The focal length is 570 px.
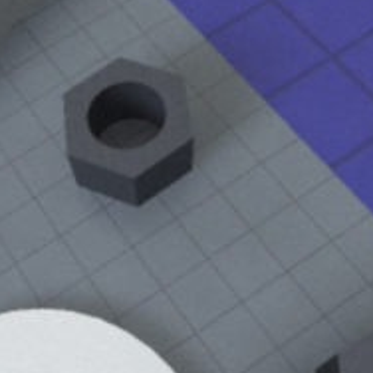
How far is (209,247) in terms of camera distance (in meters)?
0.150

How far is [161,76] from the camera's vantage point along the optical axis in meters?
0.154

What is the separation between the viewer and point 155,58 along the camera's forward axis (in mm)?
178

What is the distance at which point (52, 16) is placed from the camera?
186mm

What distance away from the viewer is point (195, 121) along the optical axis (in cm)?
16.8
